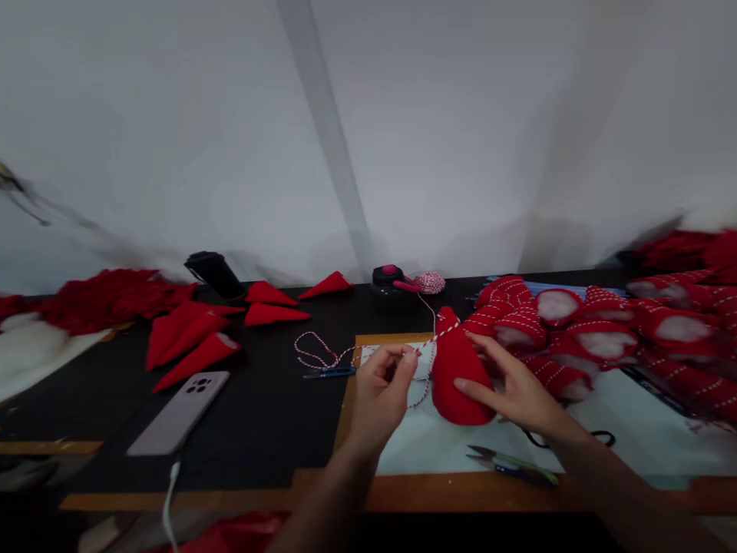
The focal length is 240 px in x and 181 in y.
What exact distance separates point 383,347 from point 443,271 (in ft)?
1.707

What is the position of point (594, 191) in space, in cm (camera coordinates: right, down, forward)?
(60.4, -30.1, 58.5)

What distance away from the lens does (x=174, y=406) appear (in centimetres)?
48.6

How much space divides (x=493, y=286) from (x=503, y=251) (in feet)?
0.522

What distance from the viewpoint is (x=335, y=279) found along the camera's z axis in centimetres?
73.6

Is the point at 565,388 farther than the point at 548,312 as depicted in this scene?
No

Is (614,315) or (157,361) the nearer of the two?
(614,315)

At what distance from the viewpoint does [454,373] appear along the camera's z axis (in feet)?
0.832

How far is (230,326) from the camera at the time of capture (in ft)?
2.152

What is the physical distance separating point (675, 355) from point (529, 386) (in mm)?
349

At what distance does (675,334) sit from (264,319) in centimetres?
80.2

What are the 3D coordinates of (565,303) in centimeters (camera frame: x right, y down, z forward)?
(36.8, 6.8, 41.2)

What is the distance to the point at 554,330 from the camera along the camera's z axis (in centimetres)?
43.6

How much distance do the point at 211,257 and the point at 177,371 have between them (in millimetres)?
387

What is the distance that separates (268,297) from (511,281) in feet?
2.249

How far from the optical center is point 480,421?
237mm

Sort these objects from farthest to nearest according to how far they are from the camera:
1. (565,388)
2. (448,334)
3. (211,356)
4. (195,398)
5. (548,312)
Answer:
(211,356), (195,398), (548,312), (565,388), (448,334)

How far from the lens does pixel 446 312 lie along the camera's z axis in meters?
0.271

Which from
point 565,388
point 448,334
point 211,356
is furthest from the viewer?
point 211,356

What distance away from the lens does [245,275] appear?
3.007 ft

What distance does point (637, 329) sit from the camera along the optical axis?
0.350 m

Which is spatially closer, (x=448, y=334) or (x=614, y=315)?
(x=448, y=334)

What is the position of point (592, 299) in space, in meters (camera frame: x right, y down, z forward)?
(0.404, 0.055, 0.393)
